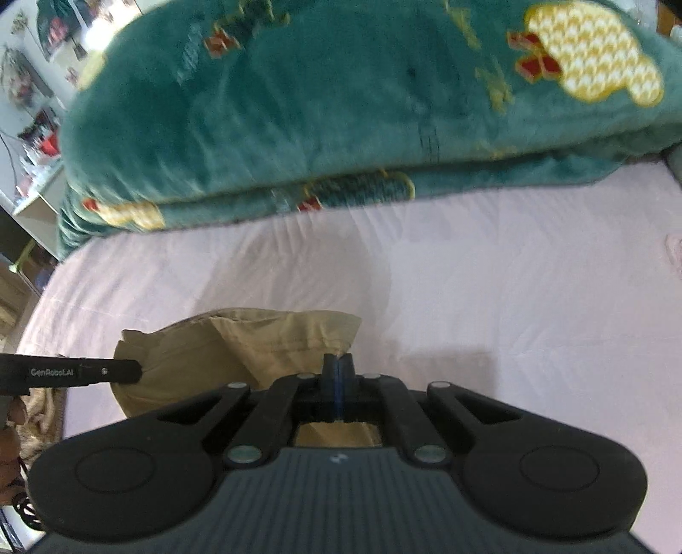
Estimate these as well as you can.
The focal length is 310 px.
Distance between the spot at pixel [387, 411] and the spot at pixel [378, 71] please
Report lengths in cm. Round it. 38 cm.
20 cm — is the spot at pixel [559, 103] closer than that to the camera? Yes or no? No.
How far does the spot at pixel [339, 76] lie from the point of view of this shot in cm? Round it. 33 cm.
